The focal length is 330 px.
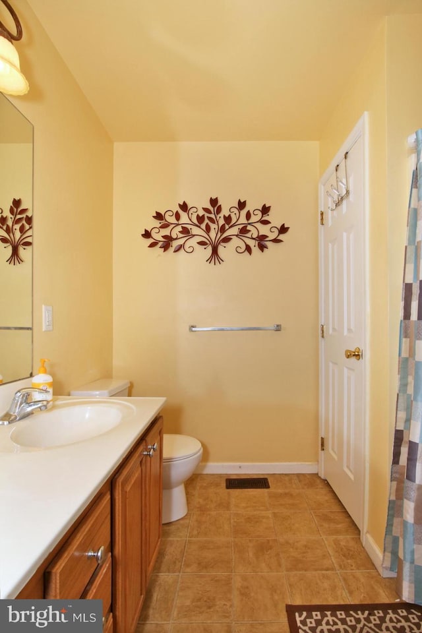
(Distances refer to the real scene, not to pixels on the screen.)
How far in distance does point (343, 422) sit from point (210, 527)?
96 centimetres

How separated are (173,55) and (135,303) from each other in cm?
149

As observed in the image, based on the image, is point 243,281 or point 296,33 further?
point 243,281

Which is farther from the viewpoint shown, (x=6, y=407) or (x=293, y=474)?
(x=293, y=474)

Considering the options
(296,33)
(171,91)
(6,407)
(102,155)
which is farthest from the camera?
(102,155)

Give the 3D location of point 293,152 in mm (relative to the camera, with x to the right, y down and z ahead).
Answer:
(605, -1207, 2436)

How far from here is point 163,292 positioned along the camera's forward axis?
8.02ft

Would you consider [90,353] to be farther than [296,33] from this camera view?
Yes

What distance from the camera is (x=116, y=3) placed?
4.50 feet

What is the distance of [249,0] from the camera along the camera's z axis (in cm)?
135

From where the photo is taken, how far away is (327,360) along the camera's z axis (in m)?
2.26

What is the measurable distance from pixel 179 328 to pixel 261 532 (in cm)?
136

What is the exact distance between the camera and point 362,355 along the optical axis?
1.65 m

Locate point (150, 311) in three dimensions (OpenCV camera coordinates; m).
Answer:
(-0.45, -0.04, 2.45)

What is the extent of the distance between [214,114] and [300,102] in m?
0.53

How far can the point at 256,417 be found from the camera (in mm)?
2434

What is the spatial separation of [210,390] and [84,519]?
5.69 ft

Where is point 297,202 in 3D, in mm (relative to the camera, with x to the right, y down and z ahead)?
(634, -838, 2436)

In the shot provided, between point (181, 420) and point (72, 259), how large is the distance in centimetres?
136

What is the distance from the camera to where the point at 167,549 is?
5.36 feet

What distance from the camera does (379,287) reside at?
1505mm

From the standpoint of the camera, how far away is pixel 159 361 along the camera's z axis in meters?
2.44

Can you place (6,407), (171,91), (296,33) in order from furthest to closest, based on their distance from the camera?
(171,91) > (296,33) > (6,407)
